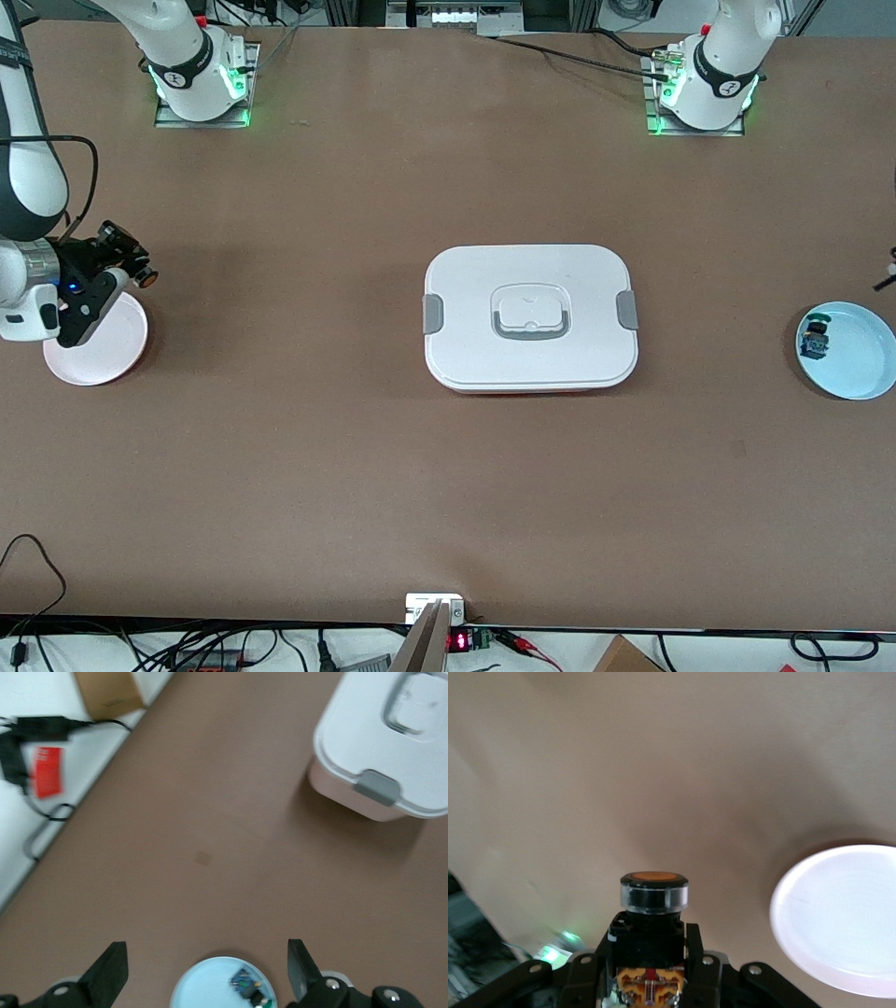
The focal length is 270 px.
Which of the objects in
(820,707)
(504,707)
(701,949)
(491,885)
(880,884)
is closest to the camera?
(701,949)

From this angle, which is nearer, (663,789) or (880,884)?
(880,884)

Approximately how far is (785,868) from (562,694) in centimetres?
38.6

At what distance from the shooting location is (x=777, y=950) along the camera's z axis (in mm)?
364

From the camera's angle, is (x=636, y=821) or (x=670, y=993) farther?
(x=636, y=821)

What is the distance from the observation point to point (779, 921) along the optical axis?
1.105 ft

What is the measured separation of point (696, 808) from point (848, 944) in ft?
0.80

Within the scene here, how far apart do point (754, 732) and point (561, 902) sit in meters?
0.46

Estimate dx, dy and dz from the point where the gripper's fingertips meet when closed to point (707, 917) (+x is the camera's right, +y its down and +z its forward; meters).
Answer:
(0.060, 0.053, 0.233)

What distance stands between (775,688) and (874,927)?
0.922 ft

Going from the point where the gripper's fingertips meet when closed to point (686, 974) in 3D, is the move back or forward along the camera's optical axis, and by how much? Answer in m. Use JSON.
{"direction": "back", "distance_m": 0.030}

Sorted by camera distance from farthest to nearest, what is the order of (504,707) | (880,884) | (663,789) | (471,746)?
(471,746)
(504,707)
(663,789)
(880,884)

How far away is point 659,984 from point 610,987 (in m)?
0.02

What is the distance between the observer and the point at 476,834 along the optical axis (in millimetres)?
592

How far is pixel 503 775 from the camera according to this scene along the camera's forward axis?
0.49m

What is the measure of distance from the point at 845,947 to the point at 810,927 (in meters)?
0.04

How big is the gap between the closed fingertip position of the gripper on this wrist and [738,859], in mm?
210

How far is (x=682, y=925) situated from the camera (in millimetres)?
142

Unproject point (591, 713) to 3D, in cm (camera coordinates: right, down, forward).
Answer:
(-11.4, -17.8, 37.5)

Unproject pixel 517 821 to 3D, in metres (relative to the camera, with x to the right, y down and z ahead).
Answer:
(-0.300, -0.037, 0.518)

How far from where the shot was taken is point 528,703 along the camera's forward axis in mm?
416

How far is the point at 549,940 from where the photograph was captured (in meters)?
0.60

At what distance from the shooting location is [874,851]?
0.27 m

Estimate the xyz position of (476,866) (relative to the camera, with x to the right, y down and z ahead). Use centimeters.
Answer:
(-46.8, 6.0, 63.6)

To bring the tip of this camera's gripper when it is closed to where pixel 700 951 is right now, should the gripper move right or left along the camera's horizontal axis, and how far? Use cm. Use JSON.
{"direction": "right", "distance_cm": 2.3}

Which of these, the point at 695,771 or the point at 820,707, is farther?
the point at 695,771

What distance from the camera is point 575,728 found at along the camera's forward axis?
39.4 centimetres
